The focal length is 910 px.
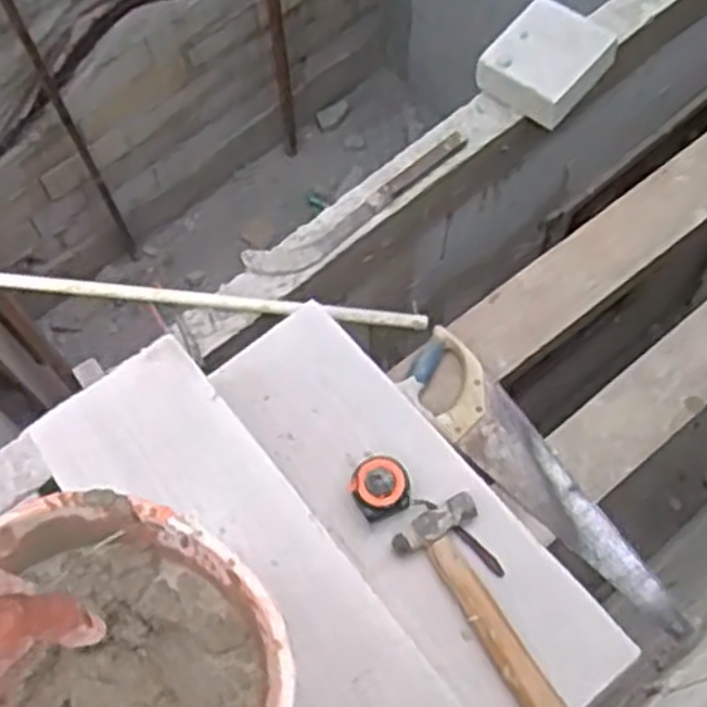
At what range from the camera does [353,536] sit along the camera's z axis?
1109 mm

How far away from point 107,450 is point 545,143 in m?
1.34

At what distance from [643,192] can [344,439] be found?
0.70m

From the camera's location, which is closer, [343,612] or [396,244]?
[343,612]

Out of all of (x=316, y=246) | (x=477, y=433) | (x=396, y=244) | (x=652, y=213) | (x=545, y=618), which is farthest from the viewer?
(x=396, y=244)

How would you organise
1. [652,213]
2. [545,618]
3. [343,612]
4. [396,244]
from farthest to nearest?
[396,244]
[652,213]
[545,618]
[343,612]

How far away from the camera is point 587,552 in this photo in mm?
1236

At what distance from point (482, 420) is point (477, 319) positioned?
0.557 ft

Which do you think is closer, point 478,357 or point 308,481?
point 308,481

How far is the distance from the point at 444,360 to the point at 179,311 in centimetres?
48.9

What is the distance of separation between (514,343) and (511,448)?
171mm

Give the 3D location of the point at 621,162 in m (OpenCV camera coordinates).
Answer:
(0.704, -0.501, 2.403)

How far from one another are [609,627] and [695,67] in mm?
1669

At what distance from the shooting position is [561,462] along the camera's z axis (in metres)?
1.31

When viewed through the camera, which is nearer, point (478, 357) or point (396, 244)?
point (478, 357)

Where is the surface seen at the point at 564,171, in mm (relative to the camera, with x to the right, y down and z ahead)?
(510, -438, 2205)

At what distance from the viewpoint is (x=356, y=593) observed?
94.2cm

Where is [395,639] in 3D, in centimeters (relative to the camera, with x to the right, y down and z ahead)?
(4.2, 29.1, 92.7)

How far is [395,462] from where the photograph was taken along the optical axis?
1106 mm

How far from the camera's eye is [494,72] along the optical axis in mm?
1713

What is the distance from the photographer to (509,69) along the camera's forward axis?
170.3cm

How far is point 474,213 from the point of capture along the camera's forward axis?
1.99 meters

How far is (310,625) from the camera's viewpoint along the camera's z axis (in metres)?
0.93
